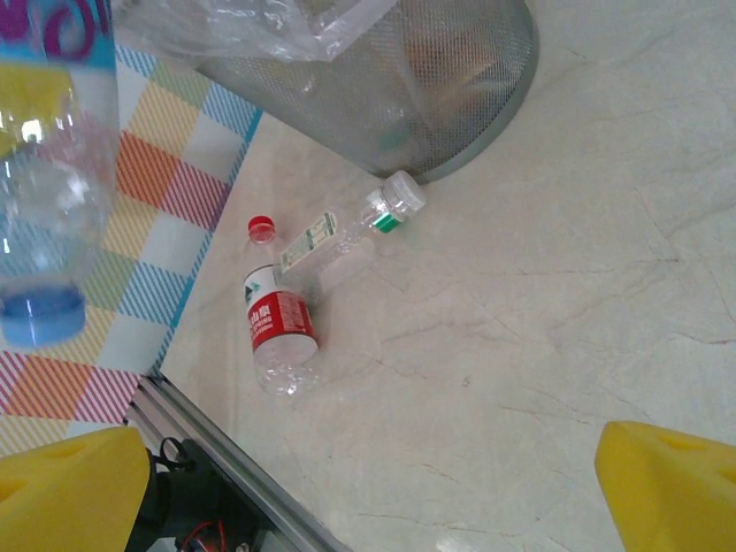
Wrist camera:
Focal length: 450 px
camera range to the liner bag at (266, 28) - 0.26 metres
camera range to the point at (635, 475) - 0.08 metres
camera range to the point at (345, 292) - 0.47 metres
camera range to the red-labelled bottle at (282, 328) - 0.43 metres
